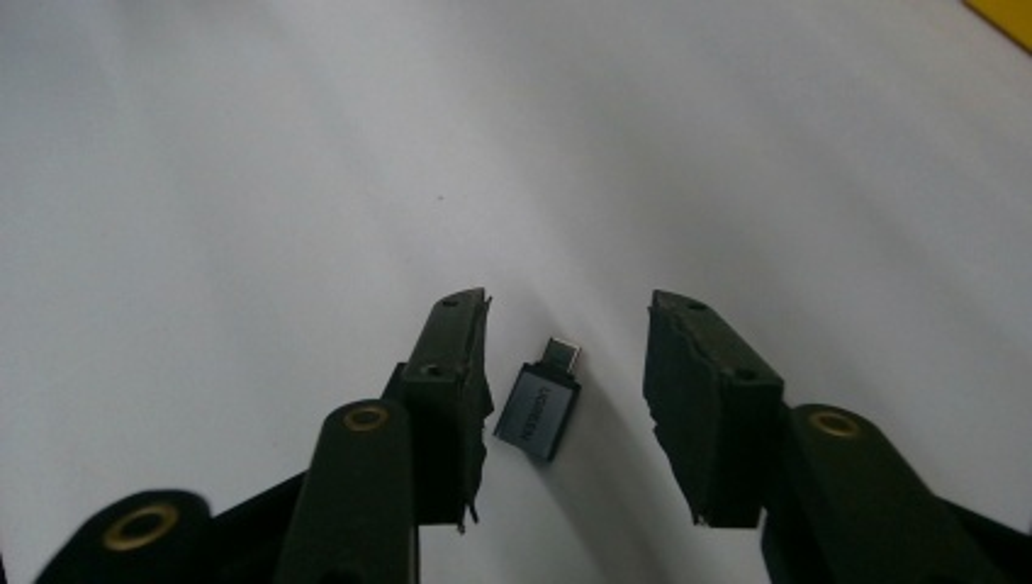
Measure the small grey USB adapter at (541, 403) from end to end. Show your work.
Real size ≈ 2.6 cm
Opposite edges: (522, 448), (567, 343)
Size in pixels = √((567 - 522)² + (448 - 343)²) = 114 px
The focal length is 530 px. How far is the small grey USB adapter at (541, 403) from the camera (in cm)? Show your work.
Depth = focal length × real size / size in pixels = 530 × 2.6 / 114 = 12.1 cm
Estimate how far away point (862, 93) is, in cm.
14.5
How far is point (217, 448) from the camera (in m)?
0.13
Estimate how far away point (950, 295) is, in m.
0.12
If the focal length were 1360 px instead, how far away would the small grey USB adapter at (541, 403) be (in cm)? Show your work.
Depth = focal length × real size / size in pixels = 1360 × 2.6 / 114 = 31.0 cm
